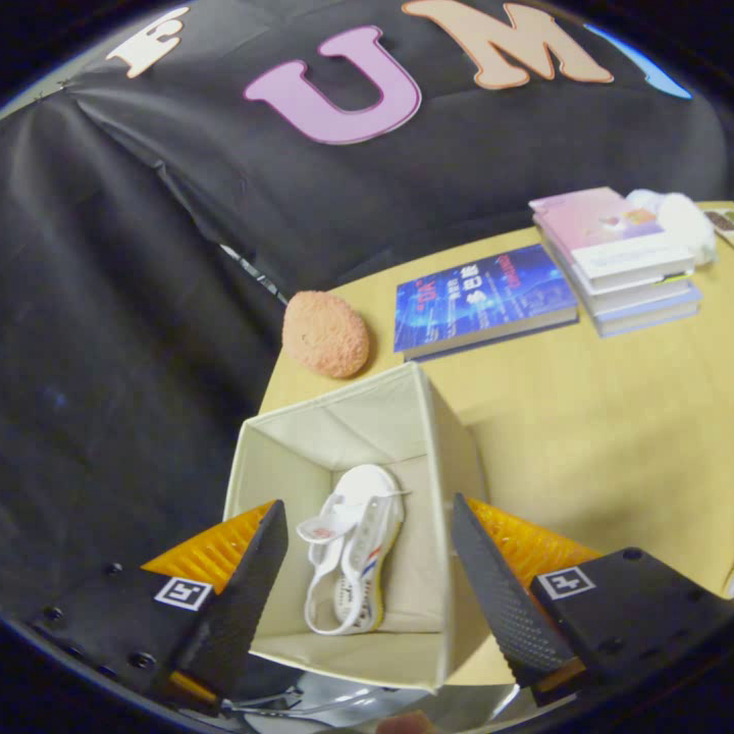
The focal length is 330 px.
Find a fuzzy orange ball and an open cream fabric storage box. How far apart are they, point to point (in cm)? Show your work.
Fuzzy orange ball: at (325, 333), depth ≈ 49.4 cm
Open cream fabric storage box: at (438, 449), depth ≈ 20.0 cm
Difference across the image ≈ 16.9 cm
Depth difference = 49.4 - 20.0 = 29.4 cm
Total distance = √(difference across the image² + depth difference²) = √(16.9² + 29.4²) = 33.9 cm
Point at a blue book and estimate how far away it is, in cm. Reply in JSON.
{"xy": [479, 298], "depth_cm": 44.7}
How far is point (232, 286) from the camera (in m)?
0.74
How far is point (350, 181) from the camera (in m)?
0.60
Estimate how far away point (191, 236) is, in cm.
63.8
